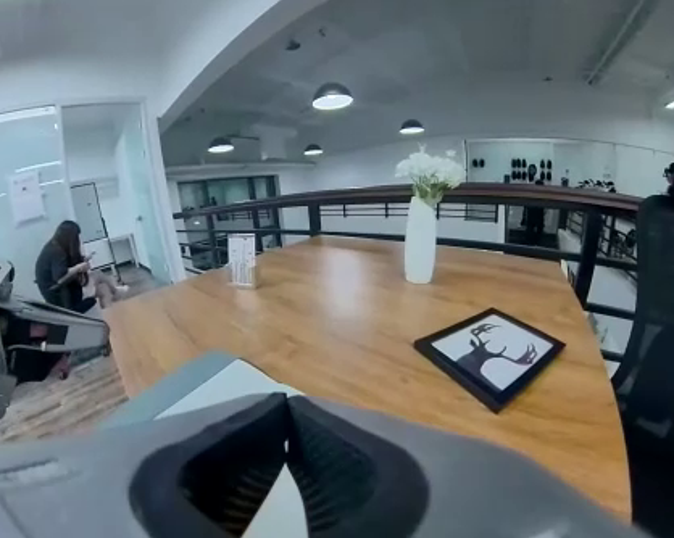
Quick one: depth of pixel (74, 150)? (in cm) 196.0 centimeters
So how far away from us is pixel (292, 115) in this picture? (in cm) 509.7 centimeters
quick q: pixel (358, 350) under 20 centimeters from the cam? no
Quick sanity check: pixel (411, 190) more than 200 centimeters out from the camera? no
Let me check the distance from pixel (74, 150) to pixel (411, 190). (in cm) 417.3 centimeters
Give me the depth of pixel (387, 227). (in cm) 665.6 centimeters
